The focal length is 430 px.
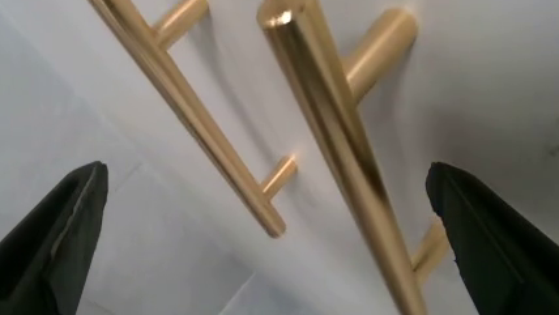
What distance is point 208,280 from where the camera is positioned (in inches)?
30.74

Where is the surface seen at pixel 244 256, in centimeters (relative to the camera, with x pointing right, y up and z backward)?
(-6.4, -18.3, -77.4)

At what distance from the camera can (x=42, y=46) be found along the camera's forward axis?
458mm

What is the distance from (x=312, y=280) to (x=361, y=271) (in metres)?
0.16

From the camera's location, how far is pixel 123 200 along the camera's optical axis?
61.4 cm

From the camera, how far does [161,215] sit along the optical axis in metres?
0.67

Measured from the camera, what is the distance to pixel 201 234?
73.3 centimetres

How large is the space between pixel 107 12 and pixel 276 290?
0.74 metres

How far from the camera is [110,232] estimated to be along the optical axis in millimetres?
618

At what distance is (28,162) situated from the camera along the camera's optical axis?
0.51 metres

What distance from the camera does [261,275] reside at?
0.85 m

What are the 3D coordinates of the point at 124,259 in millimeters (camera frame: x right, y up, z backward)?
(-245, -162, -649)

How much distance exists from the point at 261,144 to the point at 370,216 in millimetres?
142

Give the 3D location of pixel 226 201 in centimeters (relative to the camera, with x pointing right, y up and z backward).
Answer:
(-5.8, -4.9, -46.1)

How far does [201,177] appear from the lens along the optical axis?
439 mm
